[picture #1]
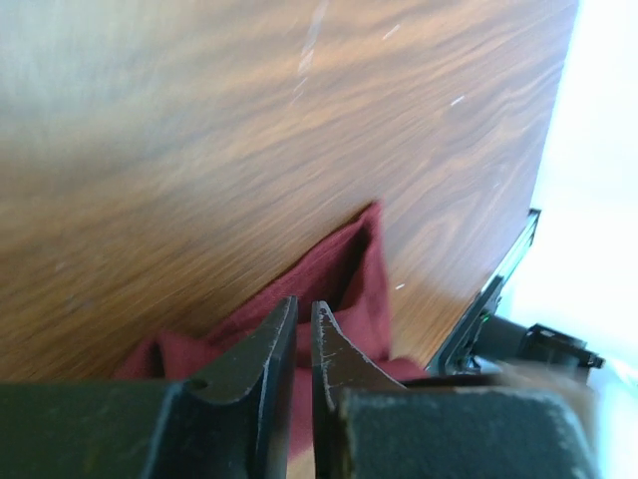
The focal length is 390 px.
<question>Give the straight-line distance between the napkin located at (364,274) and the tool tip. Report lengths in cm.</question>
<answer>Looks like 8.7 cm.</answer>
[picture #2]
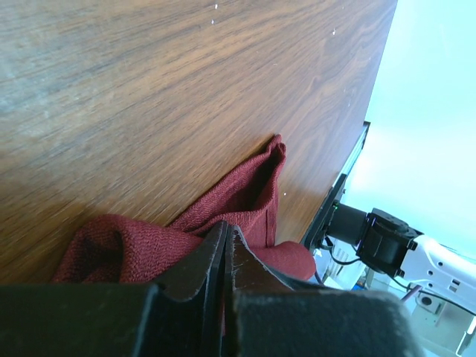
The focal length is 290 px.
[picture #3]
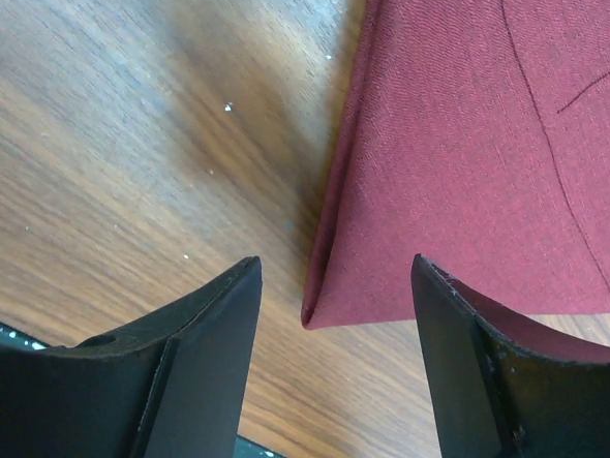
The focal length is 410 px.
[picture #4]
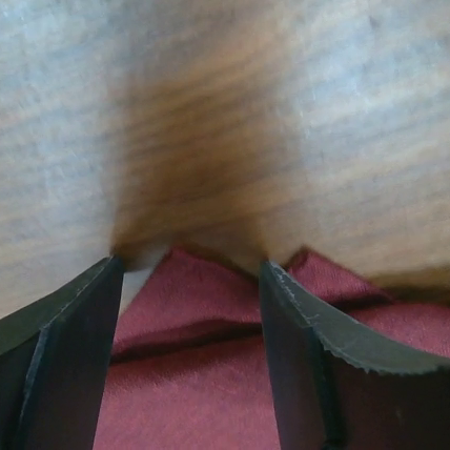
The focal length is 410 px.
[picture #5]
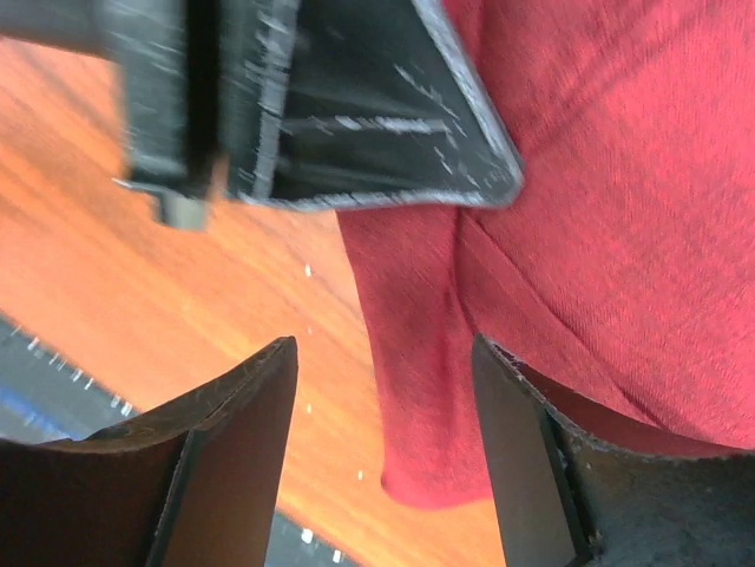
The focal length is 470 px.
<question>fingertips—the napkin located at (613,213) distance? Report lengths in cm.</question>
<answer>Roughly 9.1 cm.</answer>
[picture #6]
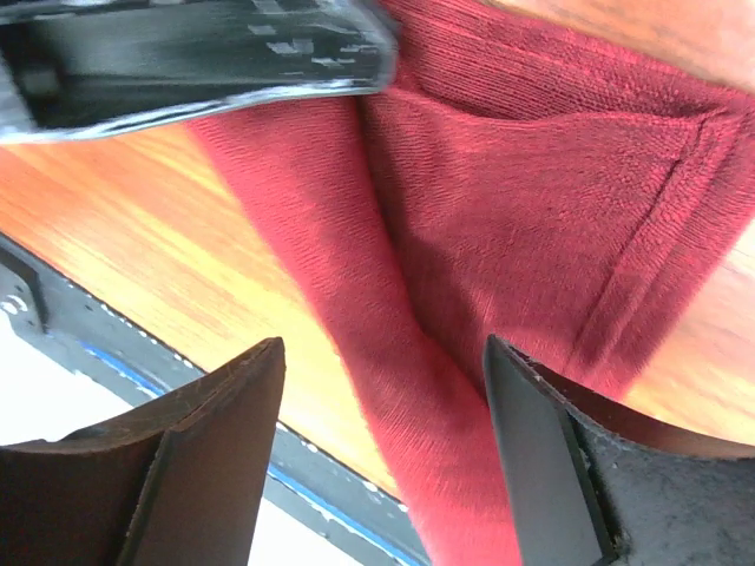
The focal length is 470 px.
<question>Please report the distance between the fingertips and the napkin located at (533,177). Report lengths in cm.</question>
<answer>Looks like 6.8 cm.</answer>
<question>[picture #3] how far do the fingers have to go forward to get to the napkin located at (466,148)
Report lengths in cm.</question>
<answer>About 7.7 cm, forward only.</answer>
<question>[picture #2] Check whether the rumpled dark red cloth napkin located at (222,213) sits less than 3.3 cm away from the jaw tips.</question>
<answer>Yes.</answer>
